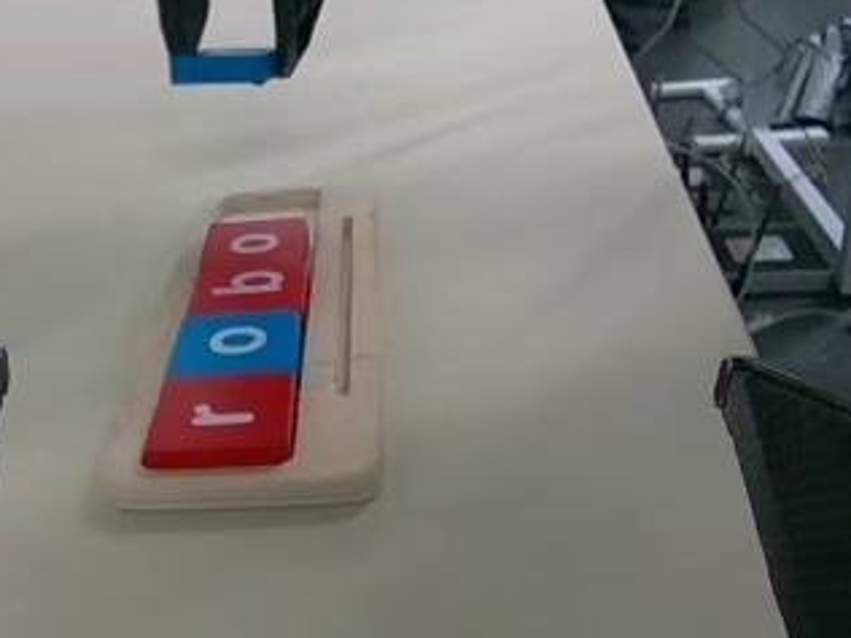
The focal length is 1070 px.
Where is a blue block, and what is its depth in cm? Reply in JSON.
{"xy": [262, 340], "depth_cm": 25.6}
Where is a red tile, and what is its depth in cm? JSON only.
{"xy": [214, 421], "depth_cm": 22.7}
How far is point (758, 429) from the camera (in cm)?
9.6
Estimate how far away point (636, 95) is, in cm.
42.6
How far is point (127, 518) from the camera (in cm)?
21.7
